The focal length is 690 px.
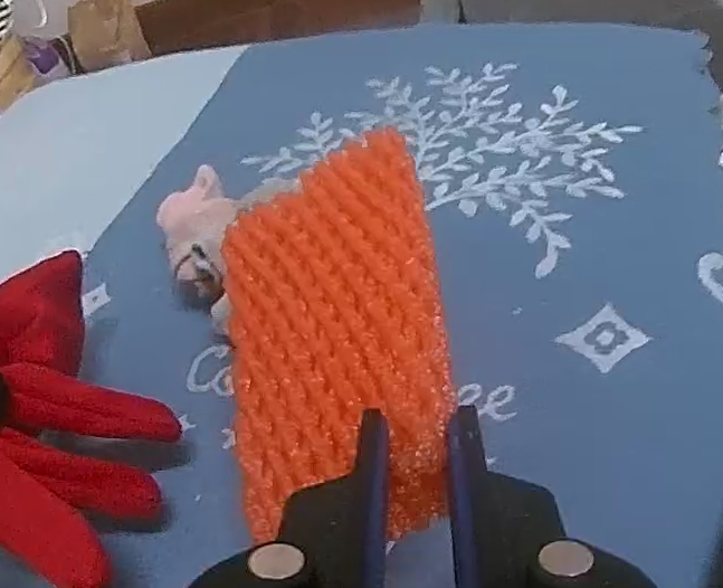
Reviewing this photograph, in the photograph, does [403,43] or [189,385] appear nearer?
[189,385]

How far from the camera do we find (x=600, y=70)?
14.57 inches

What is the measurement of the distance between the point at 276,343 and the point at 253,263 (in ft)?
0.113

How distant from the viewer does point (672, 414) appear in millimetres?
206

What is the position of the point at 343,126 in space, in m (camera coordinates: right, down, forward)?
(-0.011, -0.096, 0.389)

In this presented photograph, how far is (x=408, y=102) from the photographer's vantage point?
38.9 cm

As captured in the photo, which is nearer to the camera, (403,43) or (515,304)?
(515,304)

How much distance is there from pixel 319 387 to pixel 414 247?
0.043 m

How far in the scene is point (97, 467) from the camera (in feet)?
0.613

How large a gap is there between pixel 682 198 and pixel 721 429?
12.2cm

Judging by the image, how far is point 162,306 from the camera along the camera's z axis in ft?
1.023

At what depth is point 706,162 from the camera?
11.63 inches

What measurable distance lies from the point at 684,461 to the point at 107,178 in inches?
14.53

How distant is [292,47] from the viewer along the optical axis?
0.484m

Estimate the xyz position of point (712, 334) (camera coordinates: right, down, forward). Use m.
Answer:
(0.127, 0.016, 0.226)

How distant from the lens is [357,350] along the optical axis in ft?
0.498

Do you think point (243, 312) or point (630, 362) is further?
point (630, 362)
